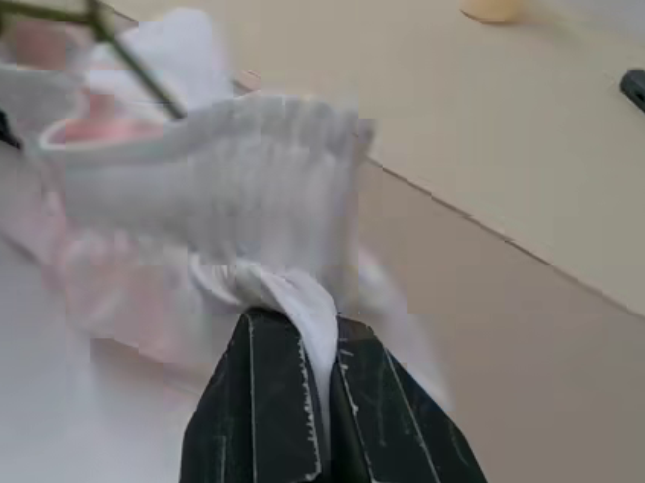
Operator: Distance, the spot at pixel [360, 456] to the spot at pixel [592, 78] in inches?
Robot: About 20.5 in apart.
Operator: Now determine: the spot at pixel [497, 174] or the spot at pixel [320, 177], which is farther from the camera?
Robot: The spot at pixel [497, 174], by depth.
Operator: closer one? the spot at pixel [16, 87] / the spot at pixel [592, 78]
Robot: The spot at pixel [16, 87] is nearer the lens.
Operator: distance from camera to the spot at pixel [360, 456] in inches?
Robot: About 2.4 in.
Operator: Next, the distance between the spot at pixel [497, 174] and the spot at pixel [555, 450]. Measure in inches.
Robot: It comes to 7.2 in.
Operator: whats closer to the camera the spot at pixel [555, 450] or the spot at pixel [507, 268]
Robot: The spot at pixel [555, 450] sits closer.
